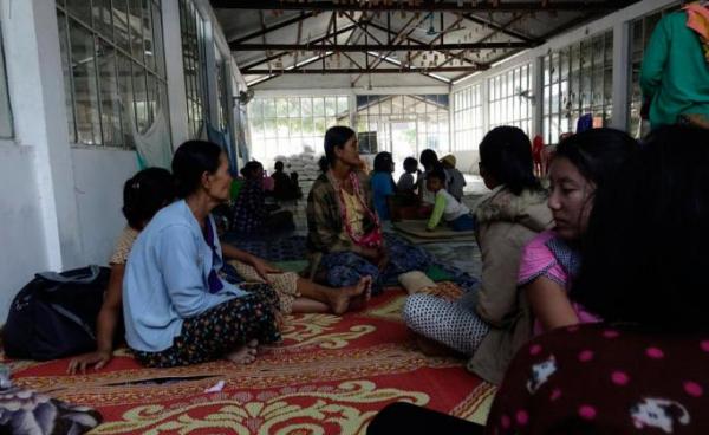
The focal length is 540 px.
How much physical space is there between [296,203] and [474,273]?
20.1 ft

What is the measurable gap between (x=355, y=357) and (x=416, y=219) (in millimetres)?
4236

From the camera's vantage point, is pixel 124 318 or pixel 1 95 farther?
pixel 1 95

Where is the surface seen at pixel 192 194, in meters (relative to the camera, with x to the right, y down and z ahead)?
(-0.63, -0.09, 2.06)

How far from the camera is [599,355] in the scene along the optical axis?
59 cm

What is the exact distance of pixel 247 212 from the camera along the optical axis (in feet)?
19.2

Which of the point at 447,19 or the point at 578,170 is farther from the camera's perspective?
the point at 447,19

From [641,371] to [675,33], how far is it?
6.43ft

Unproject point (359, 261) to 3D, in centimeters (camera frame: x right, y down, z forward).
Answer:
(3, 25, 300)

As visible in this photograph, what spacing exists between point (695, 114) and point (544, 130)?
11592 millimetres

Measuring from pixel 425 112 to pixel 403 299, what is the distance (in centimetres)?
1670

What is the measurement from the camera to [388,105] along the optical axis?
18.4 m

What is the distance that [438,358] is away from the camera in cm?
201

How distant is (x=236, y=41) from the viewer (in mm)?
11625

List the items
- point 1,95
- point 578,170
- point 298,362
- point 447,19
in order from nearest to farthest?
1. point 578,170
2. point 298,362
3. point 1,95
4. point 447,19

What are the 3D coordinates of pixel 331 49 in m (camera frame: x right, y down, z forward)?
(-0.51, -3.73, 11.87)

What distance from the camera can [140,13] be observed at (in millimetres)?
4820

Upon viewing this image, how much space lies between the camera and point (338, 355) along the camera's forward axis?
7.02 ft

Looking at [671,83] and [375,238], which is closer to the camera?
[671,83]

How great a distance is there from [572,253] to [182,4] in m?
6.17

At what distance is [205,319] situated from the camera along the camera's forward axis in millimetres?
1980

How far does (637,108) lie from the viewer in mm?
9336

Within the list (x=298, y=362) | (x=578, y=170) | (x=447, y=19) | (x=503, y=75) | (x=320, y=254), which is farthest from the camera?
(x=503, y=75)
